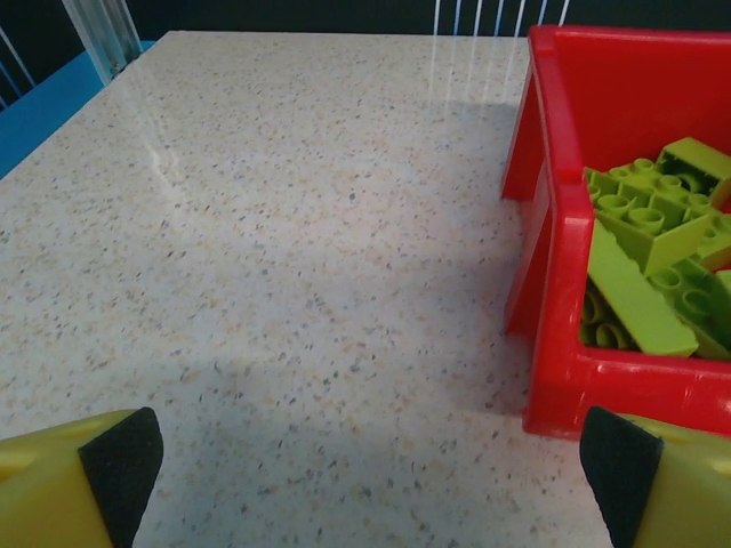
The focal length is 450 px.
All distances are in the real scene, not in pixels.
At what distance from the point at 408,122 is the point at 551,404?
8.98 inches

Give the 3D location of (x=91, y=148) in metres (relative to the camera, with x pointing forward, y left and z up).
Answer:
(0.297, 0.185, 0.084)

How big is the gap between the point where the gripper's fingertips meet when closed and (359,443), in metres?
0.070

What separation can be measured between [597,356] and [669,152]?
5.98 inches

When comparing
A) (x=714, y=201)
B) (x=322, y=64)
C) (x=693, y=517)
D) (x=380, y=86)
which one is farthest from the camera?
(x=322, y=64)

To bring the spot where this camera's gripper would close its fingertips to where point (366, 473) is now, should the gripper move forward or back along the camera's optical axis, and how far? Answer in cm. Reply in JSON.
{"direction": "forward", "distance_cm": 5.8}

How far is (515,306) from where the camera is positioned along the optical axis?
0.175 metres

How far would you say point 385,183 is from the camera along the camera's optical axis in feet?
0.855

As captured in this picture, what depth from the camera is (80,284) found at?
21.3 cm

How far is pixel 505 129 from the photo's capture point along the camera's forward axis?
11.70 inches

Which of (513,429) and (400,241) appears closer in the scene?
(513,429)

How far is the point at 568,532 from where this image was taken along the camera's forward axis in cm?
13.7

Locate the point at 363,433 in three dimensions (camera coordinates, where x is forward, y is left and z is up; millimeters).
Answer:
(160, 1, -58)

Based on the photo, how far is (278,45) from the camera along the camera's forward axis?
40.8 centimetres

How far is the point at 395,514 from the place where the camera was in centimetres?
14.2

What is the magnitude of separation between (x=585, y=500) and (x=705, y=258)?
0.115m

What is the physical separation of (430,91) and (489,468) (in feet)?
0.908

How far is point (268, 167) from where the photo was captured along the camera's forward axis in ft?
0.902

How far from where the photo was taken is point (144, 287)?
21.1cm

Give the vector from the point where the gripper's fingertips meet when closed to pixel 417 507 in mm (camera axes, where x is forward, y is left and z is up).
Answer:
(50, -16, -42)

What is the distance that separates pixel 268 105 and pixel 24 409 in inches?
9.67

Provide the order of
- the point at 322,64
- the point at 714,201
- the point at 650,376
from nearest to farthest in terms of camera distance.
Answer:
the point at 650,376
the point at 714,201
the point at 322,64

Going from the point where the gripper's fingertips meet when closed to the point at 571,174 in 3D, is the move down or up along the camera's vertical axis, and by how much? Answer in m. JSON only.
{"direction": "up", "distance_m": 0.064}

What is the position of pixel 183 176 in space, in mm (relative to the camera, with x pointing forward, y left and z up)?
(271, 112, 59)

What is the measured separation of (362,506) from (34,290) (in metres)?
0.185

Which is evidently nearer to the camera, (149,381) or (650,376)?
(650,376)

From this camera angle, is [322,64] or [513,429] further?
[322,64]
